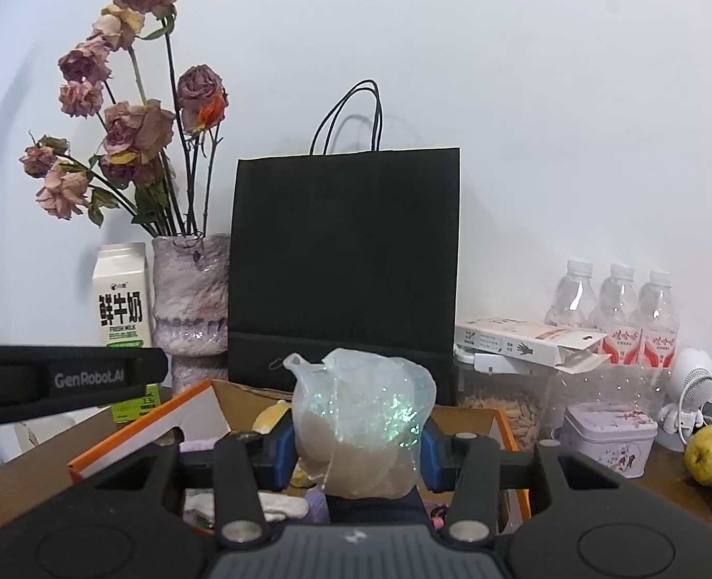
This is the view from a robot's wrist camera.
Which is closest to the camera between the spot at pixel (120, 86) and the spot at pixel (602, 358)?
spot at pixel (602, 358)
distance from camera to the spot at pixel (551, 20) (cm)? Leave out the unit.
40.2
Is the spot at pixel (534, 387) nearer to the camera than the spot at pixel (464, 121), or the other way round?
spot at pixel (534, 387)
